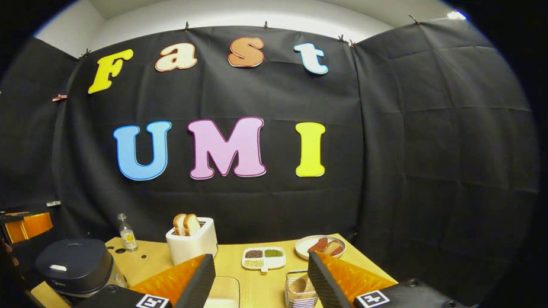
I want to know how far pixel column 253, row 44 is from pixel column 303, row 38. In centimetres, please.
Around 37.5 centimeters
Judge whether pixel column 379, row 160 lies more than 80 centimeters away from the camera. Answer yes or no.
Yes
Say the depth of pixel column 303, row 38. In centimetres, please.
Around 105.4 centimeters
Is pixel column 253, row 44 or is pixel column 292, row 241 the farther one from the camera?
Pixel column 253, row 44
